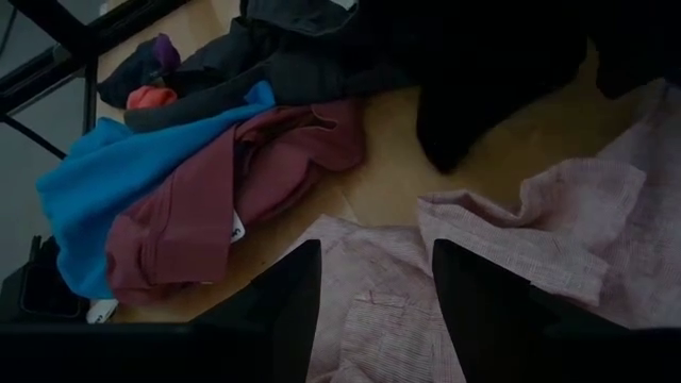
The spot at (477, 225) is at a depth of 16.1cm.
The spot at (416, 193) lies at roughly 26.0cm from the camera.
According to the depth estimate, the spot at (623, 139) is 23.0cm from the camera.
